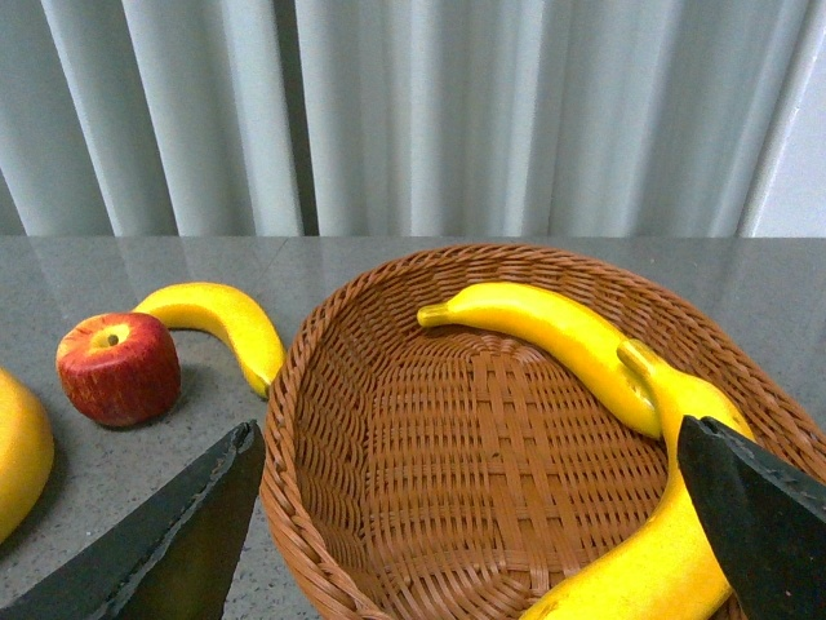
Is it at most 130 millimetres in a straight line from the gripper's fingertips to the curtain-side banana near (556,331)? Nope.
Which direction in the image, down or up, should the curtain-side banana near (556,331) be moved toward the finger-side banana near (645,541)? Down.
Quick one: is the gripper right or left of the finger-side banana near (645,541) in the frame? Left.
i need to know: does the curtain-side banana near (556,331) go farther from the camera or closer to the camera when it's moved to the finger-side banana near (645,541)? Closer.
